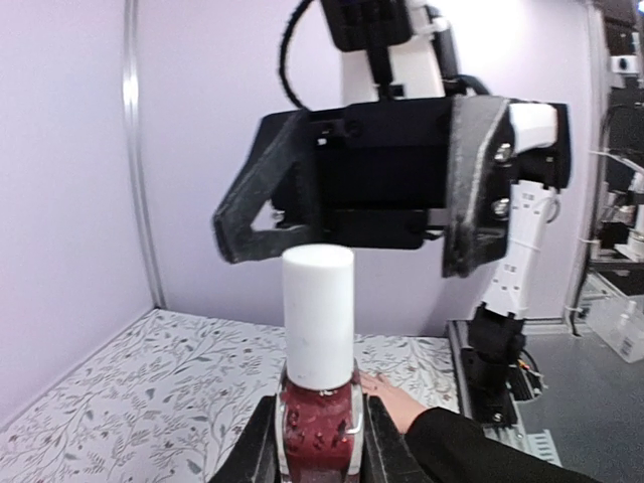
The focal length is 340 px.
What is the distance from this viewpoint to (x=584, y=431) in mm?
348

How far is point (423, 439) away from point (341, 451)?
0.39 m

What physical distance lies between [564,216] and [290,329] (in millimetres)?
725

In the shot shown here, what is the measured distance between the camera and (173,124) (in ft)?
2.33

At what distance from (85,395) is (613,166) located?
1093 mm

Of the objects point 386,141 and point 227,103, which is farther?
point 227,103

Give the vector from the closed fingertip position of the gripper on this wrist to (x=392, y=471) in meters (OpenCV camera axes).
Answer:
(0.014, -0.006, -0.038)

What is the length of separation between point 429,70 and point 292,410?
0.20 m

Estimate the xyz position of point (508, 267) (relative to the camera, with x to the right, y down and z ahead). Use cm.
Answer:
(26.4, 4.2, 42.7)

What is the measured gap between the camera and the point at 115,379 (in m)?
0.52

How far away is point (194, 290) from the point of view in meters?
0.82

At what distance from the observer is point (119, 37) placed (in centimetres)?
63.7

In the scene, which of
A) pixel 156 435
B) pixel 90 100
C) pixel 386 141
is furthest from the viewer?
pixel 90 100

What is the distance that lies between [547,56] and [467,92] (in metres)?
0.50

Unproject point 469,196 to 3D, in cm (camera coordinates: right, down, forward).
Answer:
(3.5, -0.9, 7.5)

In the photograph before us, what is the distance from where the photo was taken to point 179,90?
0.69 meters

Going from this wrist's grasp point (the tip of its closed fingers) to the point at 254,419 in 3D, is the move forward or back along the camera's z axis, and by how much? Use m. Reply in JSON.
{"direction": "back", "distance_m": 0.021}

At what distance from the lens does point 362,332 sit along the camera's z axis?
0.76m

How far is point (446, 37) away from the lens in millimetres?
192

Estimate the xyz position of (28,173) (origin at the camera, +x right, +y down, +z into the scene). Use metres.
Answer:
(-0.531, -0.116, 0.466)

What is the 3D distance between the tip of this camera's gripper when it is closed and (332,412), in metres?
0.03

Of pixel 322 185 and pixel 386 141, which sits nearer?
pixel 386 141

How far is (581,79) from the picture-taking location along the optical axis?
1.614 ft

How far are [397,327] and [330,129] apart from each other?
660 mm

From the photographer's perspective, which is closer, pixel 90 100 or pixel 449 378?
pixel 449 378

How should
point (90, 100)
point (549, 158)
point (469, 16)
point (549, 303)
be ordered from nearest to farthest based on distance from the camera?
1. point (549, 158)
2. point (469, 16)
3. point (90, 100)
4. point (549, 303)

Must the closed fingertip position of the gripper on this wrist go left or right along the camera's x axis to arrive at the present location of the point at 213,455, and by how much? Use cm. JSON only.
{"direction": "left", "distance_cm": 14.3}
